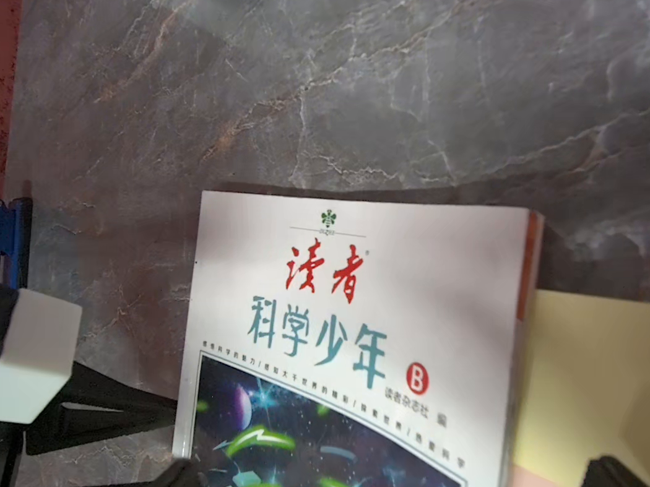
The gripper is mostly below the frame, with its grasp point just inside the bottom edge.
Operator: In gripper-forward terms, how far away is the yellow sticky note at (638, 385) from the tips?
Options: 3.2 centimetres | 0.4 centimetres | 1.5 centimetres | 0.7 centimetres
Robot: 3.2 centimetres
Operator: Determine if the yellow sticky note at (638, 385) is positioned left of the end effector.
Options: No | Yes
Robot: No
